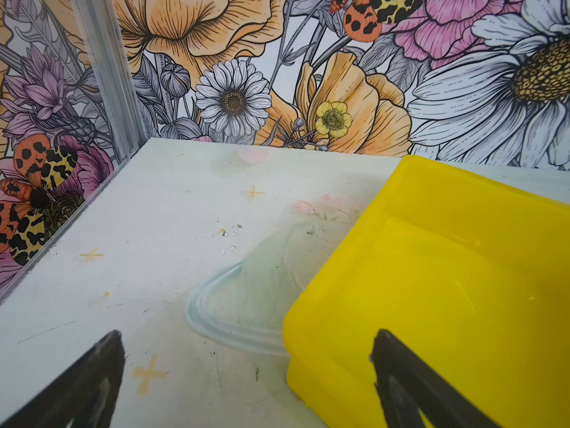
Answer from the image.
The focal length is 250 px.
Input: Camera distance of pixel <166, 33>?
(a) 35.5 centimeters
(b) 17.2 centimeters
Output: a
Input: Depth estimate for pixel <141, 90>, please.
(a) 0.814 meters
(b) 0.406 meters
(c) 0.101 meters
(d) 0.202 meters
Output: b
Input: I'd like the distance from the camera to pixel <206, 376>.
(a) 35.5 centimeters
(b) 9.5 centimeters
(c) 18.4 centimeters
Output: c
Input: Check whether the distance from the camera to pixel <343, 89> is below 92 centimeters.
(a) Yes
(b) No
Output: a
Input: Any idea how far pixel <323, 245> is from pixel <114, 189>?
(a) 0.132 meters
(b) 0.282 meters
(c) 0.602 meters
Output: b
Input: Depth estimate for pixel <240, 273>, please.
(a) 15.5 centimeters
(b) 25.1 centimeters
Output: b
